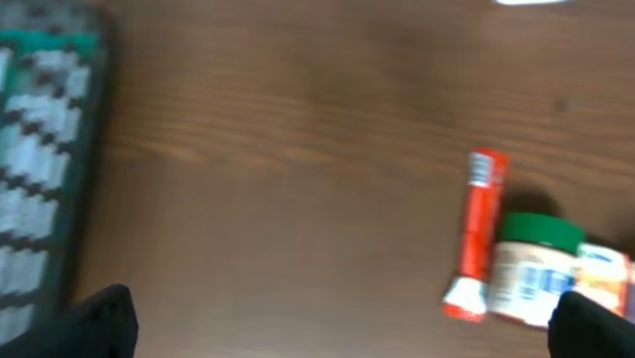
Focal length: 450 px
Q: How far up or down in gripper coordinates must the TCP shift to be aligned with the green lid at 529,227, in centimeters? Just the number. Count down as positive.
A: 13.5
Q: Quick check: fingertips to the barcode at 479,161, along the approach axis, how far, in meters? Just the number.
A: 0.306
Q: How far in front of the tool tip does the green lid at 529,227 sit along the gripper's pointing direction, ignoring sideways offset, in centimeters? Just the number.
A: 22.5
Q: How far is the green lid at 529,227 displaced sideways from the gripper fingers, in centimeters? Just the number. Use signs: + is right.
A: 14.3
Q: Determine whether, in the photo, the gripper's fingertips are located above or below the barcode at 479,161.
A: below
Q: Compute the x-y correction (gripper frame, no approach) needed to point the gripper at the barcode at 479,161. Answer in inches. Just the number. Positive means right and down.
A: 4.8, 4.6
